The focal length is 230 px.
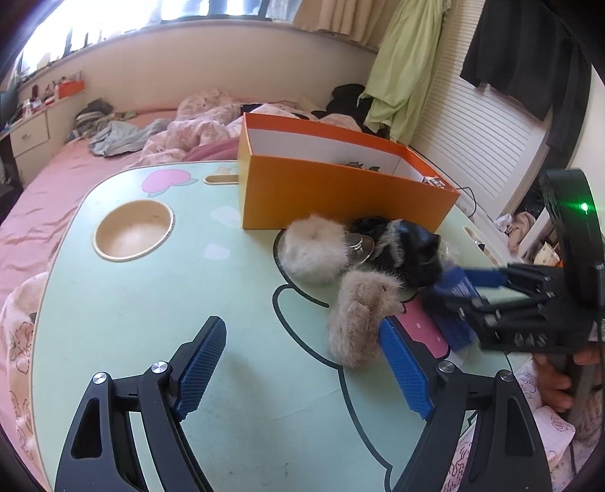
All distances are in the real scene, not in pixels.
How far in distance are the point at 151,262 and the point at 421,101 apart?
1.153 m

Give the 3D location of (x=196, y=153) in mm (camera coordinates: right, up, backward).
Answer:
(-176, 173, -332)

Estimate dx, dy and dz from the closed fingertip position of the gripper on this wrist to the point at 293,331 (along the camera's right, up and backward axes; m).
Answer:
(-0.005, -0.010, -0.007)

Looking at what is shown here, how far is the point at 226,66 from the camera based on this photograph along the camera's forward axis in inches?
36.41

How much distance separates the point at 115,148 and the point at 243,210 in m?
0.890

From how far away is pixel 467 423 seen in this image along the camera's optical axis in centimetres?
10.6

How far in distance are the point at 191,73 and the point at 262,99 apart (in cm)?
46.8

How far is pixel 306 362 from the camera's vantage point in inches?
4.92

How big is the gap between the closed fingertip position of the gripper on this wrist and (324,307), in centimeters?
2.9

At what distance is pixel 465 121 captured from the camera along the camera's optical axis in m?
0.663

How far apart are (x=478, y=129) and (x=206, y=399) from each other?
107.4 centimetres

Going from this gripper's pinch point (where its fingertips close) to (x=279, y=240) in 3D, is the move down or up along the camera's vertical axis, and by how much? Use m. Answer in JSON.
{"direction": "up", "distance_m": 0.048}

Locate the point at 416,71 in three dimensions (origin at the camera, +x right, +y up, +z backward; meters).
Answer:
(0.490, 0.802, -0.679)

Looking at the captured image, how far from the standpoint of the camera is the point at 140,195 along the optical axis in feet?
0.618

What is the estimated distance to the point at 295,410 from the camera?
103mm

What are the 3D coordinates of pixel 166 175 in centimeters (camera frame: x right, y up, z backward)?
(-15.7, 9.4, -22.3)

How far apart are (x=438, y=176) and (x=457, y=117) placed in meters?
0.817

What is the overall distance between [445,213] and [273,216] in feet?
0.672

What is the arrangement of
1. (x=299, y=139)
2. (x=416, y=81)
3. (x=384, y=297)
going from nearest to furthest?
(x=384, y=297) < (x=299, y=139) < (x=416, y=81)

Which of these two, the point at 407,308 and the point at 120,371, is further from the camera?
the point at 407,308

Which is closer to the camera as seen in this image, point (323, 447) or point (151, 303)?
point (323, 447)

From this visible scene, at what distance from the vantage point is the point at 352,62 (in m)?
1.048

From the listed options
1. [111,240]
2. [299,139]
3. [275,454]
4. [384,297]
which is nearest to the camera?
[275,454]

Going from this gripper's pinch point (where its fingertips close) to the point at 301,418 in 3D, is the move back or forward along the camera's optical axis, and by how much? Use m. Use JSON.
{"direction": "back", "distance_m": 0.030}

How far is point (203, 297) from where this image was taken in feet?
0.450

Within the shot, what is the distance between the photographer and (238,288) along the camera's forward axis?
0.149 m

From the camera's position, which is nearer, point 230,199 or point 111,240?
point 111,240
